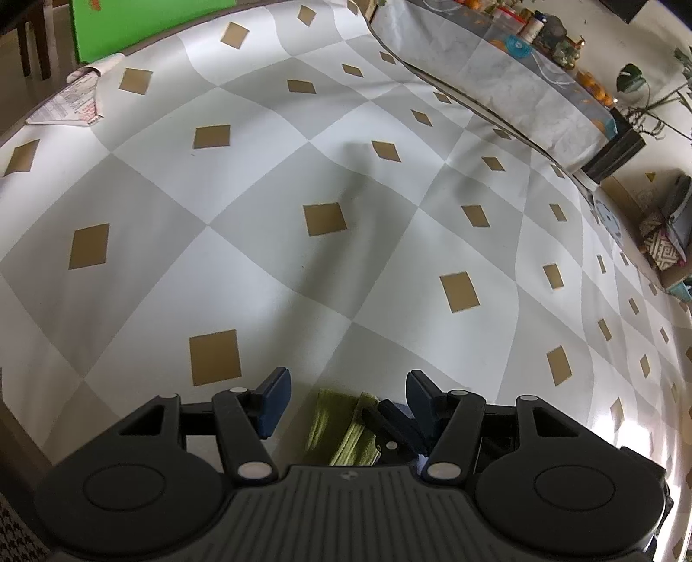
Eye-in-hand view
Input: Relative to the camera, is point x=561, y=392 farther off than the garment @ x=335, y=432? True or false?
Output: True.
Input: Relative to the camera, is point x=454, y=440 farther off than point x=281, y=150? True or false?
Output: False.
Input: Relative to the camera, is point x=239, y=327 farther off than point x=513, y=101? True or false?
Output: False.
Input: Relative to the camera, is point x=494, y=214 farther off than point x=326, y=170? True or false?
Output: True.
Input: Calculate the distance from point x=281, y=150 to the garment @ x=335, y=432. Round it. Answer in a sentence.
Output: Between point x=281, y=150 and the garment @ x=335, y=432, the distance is 32 centimetres.
